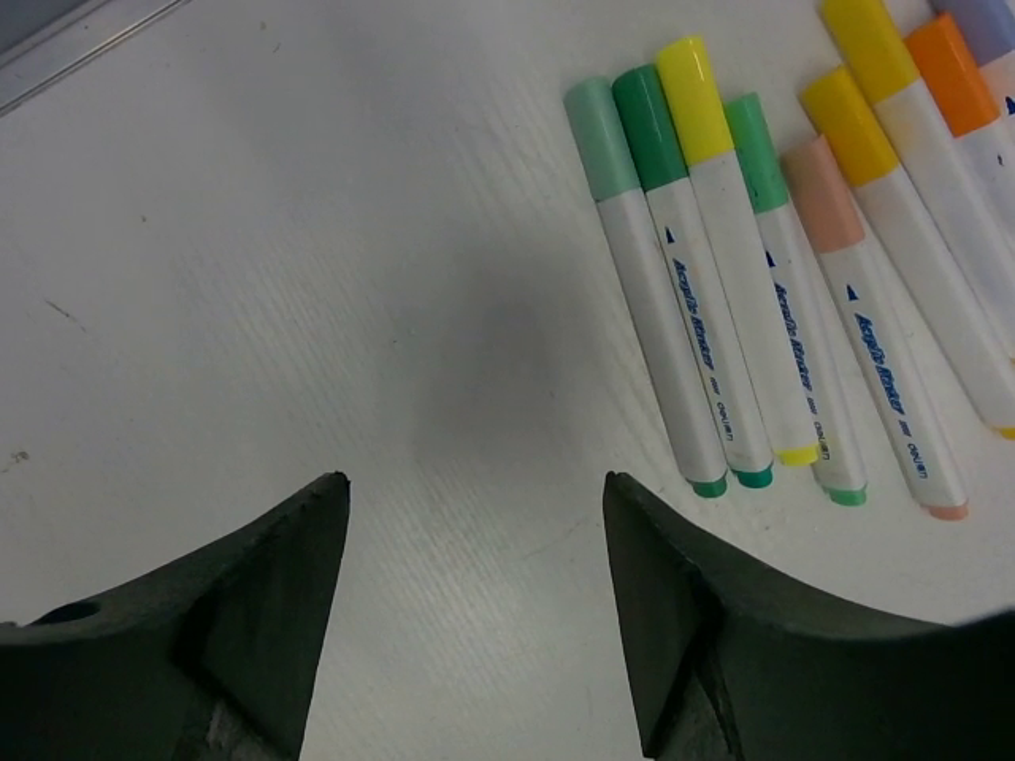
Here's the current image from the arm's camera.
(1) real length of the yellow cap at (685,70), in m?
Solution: 0.030 m
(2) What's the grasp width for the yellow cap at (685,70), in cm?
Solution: 1.3 cm
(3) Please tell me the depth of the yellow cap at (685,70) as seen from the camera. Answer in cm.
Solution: 15.9 cm
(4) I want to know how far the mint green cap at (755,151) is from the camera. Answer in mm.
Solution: 163 mm
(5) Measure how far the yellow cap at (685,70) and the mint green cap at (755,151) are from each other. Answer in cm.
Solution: 2.8 cm
